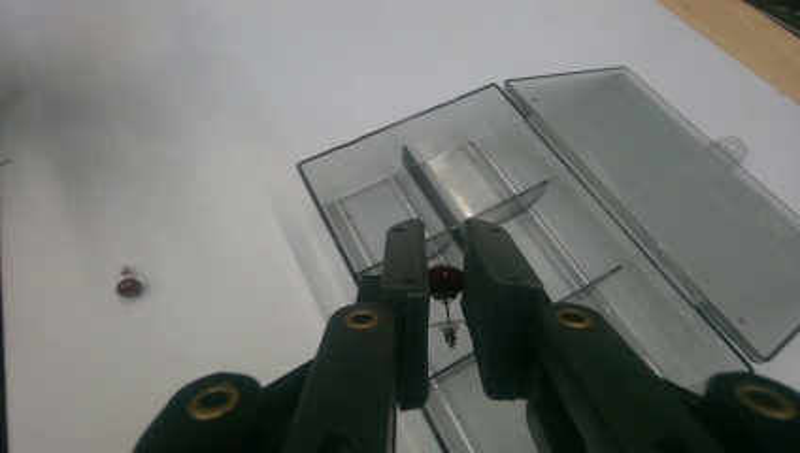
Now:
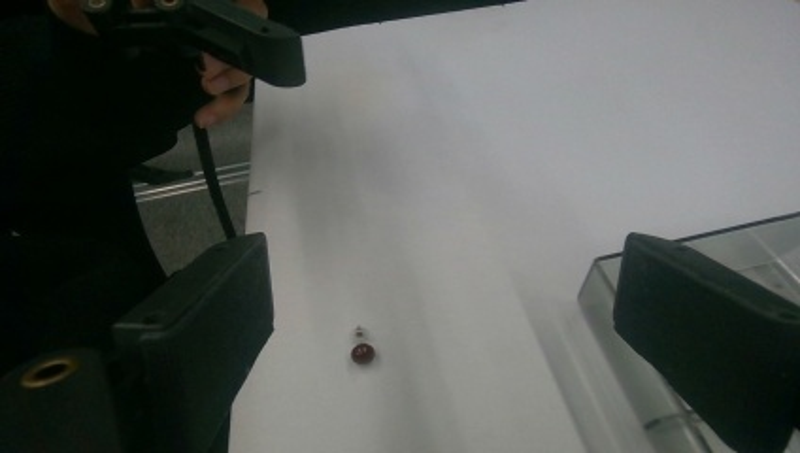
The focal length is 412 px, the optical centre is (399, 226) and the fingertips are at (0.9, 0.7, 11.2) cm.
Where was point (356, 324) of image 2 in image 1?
[122, 263]
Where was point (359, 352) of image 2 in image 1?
[123, 286]
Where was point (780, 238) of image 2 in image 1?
[470, 116]
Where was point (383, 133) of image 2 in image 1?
[143, 78]
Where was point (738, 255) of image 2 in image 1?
[446, 134]
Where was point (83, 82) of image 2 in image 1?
out of view
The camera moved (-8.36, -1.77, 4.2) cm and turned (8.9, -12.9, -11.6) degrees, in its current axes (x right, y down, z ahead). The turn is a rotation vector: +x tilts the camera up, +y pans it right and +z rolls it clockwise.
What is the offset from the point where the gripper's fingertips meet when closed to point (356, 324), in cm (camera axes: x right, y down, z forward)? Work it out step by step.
In image 1: (122, 263)
Lens distortion: small
Corrected for the turn = (122, 263) rotated by (-8.9, 12.9, 11.6) degrees = (230, 278)
Disparity in x = 230 - 356 = -126 px
Pixels from centre = 230 - 399 = -169 px
Depth = (focal length · move right - pixels from centre · move ahead) / disparity = (412 · (-8.36) - (-169) · 4.2) / (-126) = (-3444.32 - (-709.8)) / (-126) = -2734.52 / (-126) = 21.7 cm
Right of the camera = (x - centre x) · depth / focal length = (356 - 399) · 21.7 / 412 = -2.3 cm
Down from the camera = (y - centre y) · depth / focal length = (324 - 226) · 21.7 / 412 = 5.2 cm
From the fingertips = (right, down, depth) - fingertips = (-2.3, 5.2, 21.7) - (0.9, 0.7, 11.2) = (-3.2, 4.5, 10.5) cm
Would closing now pinch that exact spot? no
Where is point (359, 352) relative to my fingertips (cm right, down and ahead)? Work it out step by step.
In image 1: (123, 286)
Lens distortion: small
Corrected for the turn = (123, 286) rotated by (-8.9, 12.9, 11.6) degrees = (225, 299)
Disparity in x = 225 - 359 = -134 px
Pixels from centre = 225 - 399 = -174 px
Depth = (focal length · move right - pixels from centre · move ahead) / disparity = (412 · (-8.36) - (-174) · 4.2) / (-134) = (-3444.32 - (-730.8)) / (-134) = -2713.52 / (-134) = 20.3 cm
Right of the camera = (x - centre x) · depth / focal length = (359 - 399) · 20.3 / 412 = -2.0 cm
Down from the camera = (y - centre y) · depth / focal length = (352 - 226) · 20.3 / 412 = 6.2 cm
From the fingertips = (right, down, depth) - fingertips = (-2.0, 6.2, 20.3) - (0.9, 0.7, 11.2) = (-2.9, 5.5, 9.1) cm
Would closing now pinch that exact spot? no
